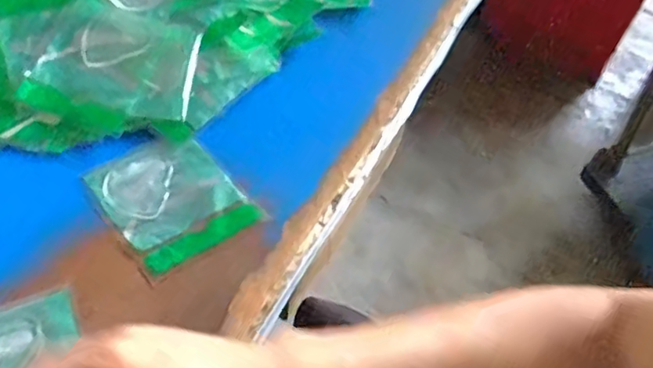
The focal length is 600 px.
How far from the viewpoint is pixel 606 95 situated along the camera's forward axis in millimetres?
1823

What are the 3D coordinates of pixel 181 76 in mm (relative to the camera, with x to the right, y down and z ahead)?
(-140, -104, 583)

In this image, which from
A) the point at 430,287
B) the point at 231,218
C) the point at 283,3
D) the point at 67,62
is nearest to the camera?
the point at 231,218

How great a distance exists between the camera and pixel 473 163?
4.956 feet

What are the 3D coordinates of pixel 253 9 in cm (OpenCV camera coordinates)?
(-7.8, -18.6, 64.3)

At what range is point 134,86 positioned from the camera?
578 mm

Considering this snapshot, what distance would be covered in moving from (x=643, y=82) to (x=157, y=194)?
1.79 m

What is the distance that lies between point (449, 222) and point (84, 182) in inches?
42.11

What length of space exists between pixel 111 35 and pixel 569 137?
1382 mm

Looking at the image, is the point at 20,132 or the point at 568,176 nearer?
the point at 20,132

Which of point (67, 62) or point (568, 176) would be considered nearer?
point (67, 62)

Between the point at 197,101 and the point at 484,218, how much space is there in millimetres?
1095

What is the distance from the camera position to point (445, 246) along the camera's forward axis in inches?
55.77

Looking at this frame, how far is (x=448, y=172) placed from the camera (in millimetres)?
1504

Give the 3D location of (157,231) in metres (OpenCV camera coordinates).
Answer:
(-0.140, 0.039, 0.499)

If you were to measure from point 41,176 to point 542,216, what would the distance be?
1273 mm

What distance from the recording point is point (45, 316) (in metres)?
0.44

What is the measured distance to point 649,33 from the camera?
1956mm

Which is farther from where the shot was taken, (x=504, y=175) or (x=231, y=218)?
(x=504, y=175)

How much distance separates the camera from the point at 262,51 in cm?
63.1

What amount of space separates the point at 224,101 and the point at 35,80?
17.5 cm

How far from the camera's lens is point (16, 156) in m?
0.53

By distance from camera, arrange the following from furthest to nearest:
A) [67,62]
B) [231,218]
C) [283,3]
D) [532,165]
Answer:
1. [532,165]
2. [283,3]
3. [67,62]
4. [231,218]
